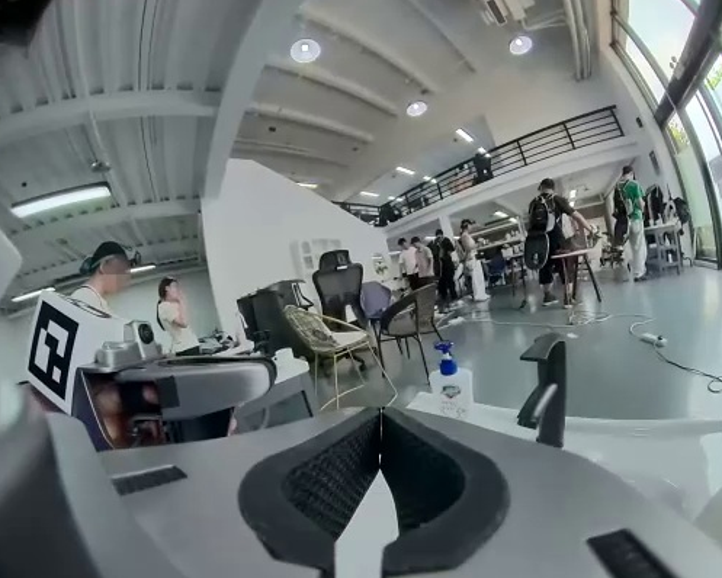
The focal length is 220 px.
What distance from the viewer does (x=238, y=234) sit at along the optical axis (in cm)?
304.9

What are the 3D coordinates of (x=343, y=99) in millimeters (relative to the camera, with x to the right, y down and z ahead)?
(-572, -5176, 5027)

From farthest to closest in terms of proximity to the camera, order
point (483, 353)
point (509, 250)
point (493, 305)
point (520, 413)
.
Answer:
point (509, 250), point (493, 305), point (483, 353), point (520, 413)

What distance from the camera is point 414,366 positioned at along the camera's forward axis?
1767 mm

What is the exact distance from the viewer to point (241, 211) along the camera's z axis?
318.2 cm

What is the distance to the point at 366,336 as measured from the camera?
4.221ft

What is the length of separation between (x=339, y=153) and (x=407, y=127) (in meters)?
2.608

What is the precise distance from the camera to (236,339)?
2.291m

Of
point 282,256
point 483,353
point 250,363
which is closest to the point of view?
point 250,363

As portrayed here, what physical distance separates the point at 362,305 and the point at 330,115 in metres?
6.264

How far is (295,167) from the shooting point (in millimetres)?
7365

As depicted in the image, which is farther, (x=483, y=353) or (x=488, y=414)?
(x=483, y=353)

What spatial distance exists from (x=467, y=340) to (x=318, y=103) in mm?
6710

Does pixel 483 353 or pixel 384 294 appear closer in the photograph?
pixel 483 353

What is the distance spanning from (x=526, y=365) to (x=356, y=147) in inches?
329.03

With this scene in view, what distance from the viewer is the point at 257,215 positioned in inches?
136.77

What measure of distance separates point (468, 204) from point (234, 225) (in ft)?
18.079

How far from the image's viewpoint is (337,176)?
8.420 metres

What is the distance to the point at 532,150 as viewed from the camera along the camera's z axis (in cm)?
395.4

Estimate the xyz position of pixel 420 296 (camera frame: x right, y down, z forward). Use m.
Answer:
(0.403, 0.053, 1.453)

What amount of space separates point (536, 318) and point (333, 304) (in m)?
2.220

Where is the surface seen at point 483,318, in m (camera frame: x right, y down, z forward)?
(1.617, 0.388, 2.644)

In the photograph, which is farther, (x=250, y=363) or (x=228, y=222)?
(x=228, y=222)
